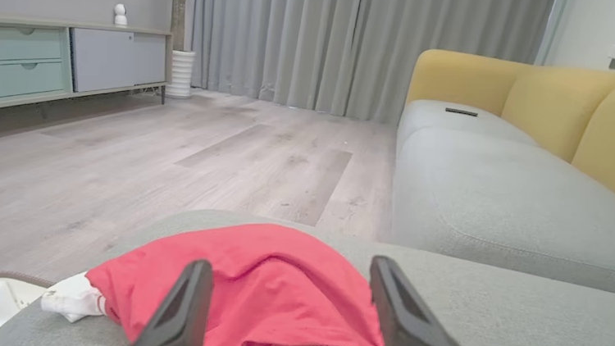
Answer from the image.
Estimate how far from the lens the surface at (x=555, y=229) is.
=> approximately 0.72 m
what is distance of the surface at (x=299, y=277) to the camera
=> approximately 0.29 m
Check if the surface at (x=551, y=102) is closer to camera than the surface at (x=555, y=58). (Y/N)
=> Y
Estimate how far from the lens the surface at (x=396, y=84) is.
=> approximately 3.78 m
